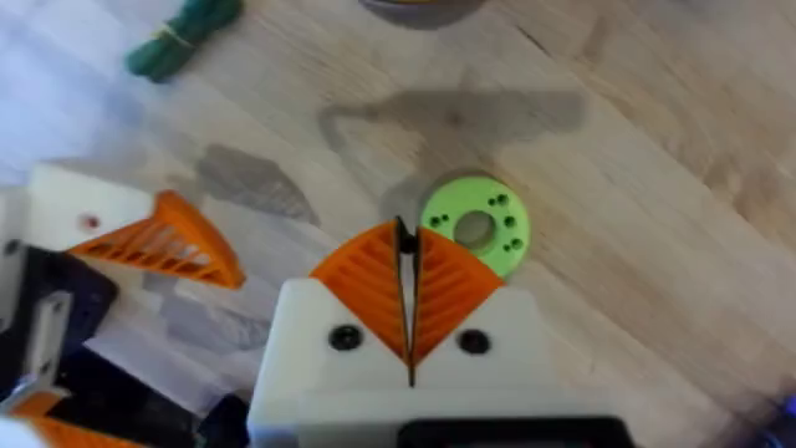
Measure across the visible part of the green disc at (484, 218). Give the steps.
True span ≈ 8.8 cm
Edges: (438, 189), (528, 247)
Span in the image = √((528 − 438)² + (247 − 189)²) = 107 px
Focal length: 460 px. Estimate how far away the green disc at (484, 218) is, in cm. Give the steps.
Depth = focal length × true span ÷ span in the image = 460 × 8.8 ÷ 107 = 37.8 cm
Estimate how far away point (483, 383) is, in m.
0.121
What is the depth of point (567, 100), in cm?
36.7
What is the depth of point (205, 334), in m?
0.411
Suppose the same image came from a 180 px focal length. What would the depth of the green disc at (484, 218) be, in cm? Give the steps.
Depth = focal length × true span ÷ span in the image = 180 × 8.8 ÷ 107 = 14.8 cm
